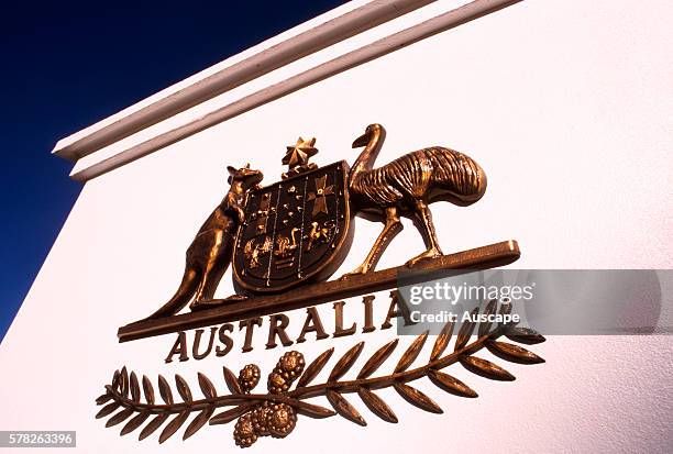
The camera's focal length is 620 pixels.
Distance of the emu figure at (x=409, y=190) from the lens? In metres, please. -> Depth: 1.786 metres.
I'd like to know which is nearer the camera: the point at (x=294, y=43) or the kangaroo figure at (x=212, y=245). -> The kangaroo figure at (x=212, y=245), I think.
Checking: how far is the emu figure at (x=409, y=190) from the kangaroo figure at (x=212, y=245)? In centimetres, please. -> Looks like 72.8 centimetres.
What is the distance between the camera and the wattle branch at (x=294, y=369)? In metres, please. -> Approximately 1.717 metres.
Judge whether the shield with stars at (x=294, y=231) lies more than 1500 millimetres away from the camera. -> yes
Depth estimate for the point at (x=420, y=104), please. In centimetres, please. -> Maybe 206.6 centimetres.
